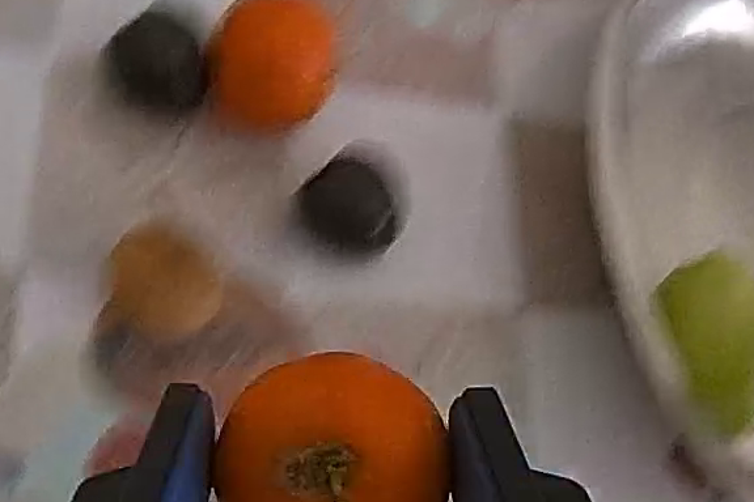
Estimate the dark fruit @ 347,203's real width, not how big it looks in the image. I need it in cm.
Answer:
The physical width of the dark fruit @ 347,203 comes out to 2.6 cm.
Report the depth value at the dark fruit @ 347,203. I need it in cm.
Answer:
The dark fruit @ 347,203 lies at roughly 19.4 cm from the camera.
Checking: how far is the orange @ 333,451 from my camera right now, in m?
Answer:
The camera sees the orange @ 333,451 at a depth of 0.103 m.
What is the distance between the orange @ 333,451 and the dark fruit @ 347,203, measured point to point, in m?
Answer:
A string stretched from the orange @ 333,451 to the dark fruit @ 347,203 would measure 0.097 m.
